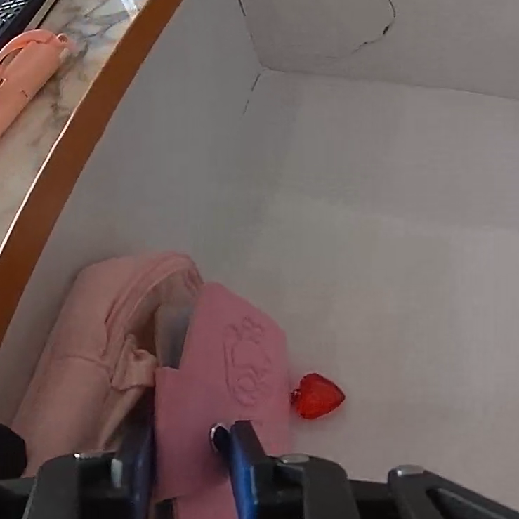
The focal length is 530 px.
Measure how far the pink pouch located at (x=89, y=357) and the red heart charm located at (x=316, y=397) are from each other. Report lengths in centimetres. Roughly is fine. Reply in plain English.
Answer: Just about 10 cm.
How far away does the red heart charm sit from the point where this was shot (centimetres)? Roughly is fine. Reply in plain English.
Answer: Its depth is about 21 cm.
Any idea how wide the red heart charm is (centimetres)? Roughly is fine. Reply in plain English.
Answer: I'd estimate 2 cm.
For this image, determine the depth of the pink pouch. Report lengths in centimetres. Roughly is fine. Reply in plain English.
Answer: 16 cm, roughly.
